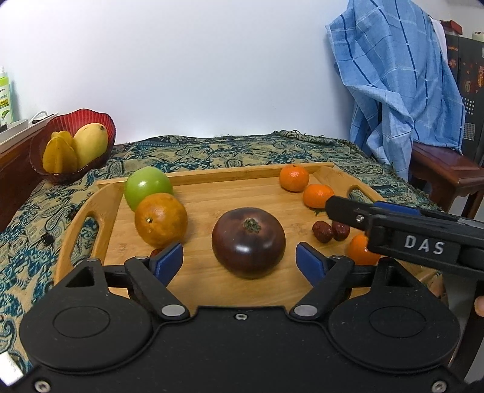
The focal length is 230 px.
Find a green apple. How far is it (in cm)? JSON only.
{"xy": [147, 186], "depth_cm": 23.3}
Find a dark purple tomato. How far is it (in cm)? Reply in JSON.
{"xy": [249, 242], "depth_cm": 17.8}
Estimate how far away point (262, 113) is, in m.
0.679
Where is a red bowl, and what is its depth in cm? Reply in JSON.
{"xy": [76, 121], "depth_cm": 44.8}
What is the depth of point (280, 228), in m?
0.195
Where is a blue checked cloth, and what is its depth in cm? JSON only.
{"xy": [399, 79], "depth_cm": 53.6}
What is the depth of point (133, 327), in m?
0.048
